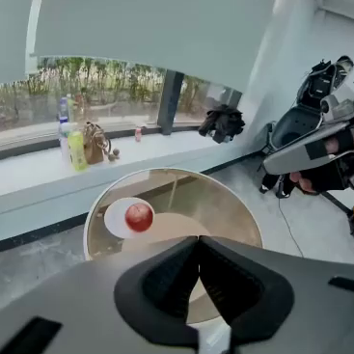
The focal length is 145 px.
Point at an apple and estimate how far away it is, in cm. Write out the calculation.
Location: (140, 216)
Opposite edges: (125, 216), (153, 216)
Span in pixels = 153 − 125 = 28 px
Real span ≈ 7.5 cm
Distance from the camera = focal length × real span ÷ span in pixels = 145 × 7.5 ÷ 28 = 38.8 cm
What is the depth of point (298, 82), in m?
2.095
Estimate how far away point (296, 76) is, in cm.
187.8
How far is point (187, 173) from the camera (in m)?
0.731
